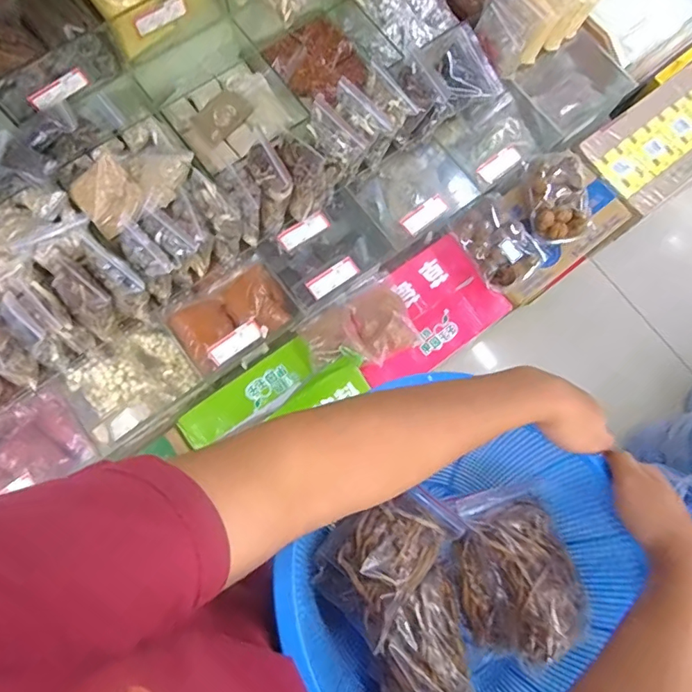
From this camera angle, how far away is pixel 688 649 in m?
0.356

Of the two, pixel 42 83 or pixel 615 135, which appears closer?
pixel 42 83

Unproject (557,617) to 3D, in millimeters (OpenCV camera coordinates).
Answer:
(193, 248, 449)

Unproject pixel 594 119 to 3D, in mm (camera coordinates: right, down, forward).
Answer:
(508, -464, 1005)

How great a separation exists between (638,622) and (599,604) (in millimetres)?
94

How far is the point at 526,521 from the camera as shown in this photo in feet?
1.602

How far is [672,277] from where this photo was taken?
2200 mm

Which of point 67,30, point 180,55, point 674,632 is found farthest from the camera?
point 180,55

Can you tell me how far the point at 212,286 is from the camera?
894 mm

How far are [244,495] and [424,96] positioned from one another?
30.49 inches

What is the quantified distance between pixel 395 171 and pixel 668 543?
29.73 inches

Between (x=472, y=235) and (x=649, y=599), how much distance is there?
65.3cm

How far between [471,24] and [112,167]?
69.7 centimetres

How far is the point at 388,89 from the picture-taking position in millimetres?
851

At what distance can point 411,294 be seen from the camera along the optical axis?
936 millimetres

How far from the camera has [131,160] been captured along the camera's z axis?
0.843m

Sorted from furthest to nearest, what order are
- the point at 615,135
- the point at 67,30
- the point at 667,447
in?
the point at 667,447, the point at 615,135, the point at 67,30

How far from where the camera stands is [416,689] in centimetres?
41.9

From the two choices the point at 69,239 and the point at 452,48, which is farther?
the point at 452,48

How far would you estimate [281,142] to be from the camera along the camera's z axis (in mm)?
835

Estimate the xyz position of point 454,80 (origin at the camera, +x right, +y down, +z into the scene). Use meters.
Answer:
(0.195, -0.478, 0.887)

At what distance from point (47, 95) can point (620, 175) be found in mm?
1066

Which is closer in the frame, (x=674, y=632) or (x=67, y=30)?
(x=674, y=632)
